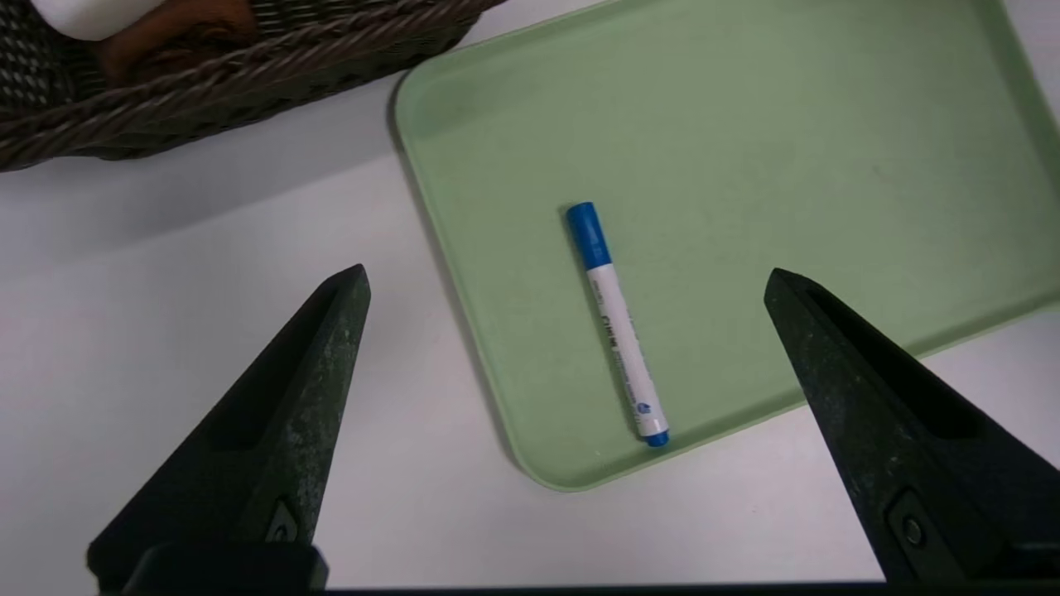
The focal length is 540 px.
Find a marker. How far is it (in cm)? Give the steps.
Pixel: (617, 324)
Edge pixels: (577, 204), (658, 447)
Size in pixels = sqrt((658 - 577)^2 + (447 - 204)^2) = 256 px
Physical size ≈ 14.5 cm
Depth = focal length * physical size / size in pixels = 540 * 14.5 / 256 = 30.6 cm
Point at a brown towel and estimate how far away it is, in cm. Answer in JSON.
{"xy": [178, 26], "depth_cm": 26.1}
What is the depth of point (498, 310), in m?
0.317
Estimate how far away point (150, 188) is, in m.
0.323
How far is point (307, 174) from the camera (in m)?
0.326
